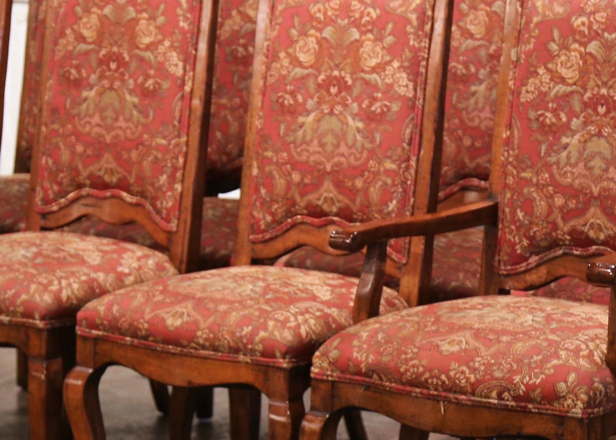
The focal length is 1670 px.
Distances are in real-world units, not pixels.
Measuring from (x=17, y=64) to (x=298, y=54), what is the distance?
2.78m

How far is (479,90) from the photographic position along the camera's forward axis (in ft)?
12.2

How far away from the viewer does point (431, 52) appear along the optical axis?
10.6 ft

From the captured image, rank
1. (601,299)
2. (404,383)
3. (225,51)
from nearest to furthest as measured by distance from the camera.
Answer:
(404,383) → (601,299) → (225,51)

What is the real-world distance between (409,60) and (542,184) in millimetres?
359

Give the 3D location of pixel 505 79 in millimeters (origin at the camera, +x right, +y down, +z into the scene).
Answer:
(374, -266, 3195)

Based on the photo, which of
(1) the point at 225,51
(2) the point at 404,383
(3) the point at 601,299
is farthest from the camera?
(1) the point at 225,51

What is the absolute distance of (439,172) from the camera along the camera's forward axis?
10.5 feet

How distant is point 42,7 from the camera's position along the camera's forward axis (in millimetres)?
4161

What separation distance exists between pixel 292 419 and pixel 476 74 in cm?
111

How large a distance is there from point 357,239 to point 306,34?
56 cm

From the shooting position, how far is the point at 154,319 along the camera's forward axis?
3.04m

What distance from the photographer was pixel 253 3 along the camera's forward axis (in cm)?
395

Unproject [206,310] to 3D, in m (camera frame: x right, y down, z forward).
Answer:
(-0.18, 0.16, 3.01)

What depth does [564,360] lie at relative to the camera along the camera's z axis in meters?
2.66

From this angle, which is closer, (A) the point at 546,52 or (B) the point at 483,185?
(A) the point at 546,52

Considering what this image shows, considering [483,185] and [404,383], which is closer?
[404,383]

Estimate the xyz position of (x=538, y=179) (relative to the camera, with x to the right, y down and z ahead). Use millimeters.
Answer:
(430, -76, 3128)

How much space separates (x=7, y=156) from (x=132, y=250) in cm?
315

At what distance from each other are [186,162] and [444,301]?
657 mm

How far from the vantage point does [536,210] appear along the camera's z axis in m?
3.13

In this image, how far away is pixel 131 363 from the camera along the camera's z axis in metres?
3.09
